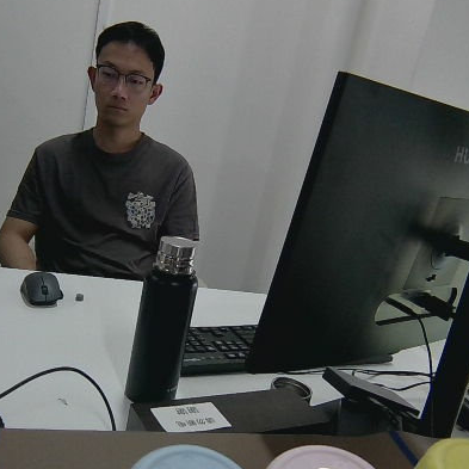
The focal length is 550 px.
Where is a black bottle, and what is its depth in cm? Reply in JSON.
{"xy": [170, 287], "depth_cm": 68.8}
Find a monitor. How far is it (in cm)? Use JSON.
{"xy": [408, 171], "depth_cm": 58.7}
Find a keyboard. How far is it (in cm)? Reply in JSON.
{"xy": [215, 349], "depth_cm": 90.4}
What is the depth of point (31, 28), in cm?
206.5
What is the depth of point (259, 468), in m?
0.49
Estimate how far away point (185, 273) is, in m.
0.70
